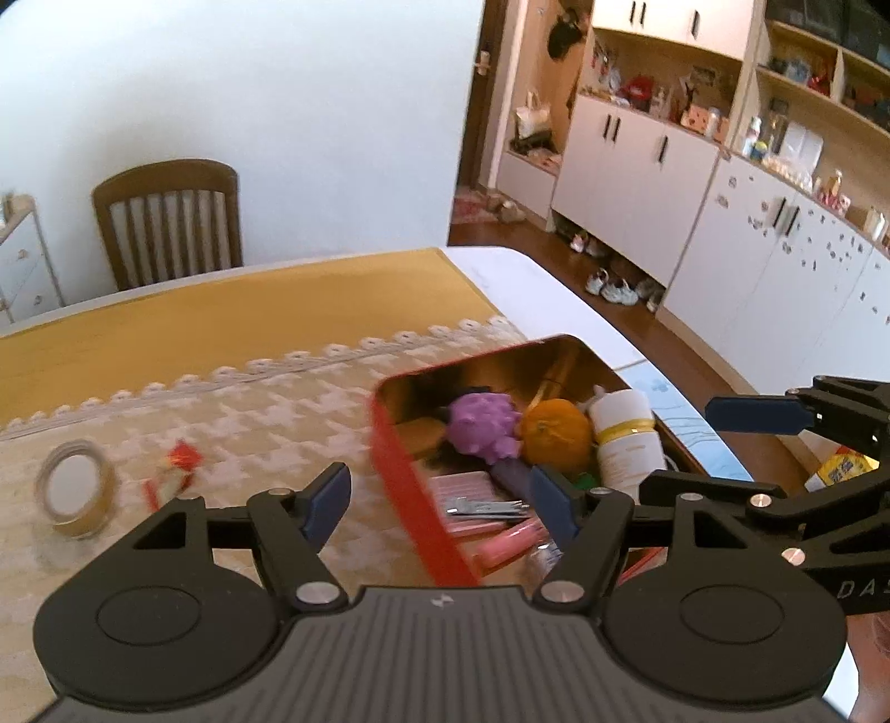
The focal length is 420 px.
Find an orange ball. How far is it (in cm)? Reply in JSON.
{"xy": [556, 434], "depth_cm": 26.8}
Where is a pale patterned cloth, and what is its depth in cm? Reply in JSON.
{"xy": [233, 411], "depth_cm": 30.5}
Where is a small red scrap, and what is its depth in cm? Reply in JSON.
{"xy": [175, 470], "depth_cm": 23.6}
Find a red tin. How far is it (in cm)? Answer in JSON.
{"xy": [414, 490], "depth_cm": 22.0}
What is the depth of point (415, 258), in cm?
52.0
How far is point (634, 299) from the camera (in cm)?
200.5
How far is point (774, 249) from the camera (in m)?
1.271
